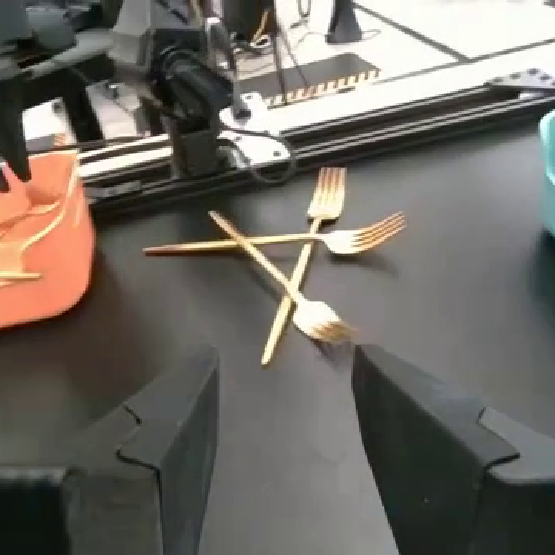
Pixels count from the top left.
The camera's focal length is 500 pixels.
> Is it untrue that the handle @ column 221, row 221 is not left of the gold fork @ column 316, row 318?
Yes.
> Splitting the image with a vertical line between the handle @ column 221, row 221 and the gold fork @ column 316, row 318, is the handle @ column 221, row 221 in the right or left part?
Left.
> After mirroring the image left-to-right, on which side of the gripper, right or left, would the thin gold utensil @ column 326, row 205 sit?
Left.
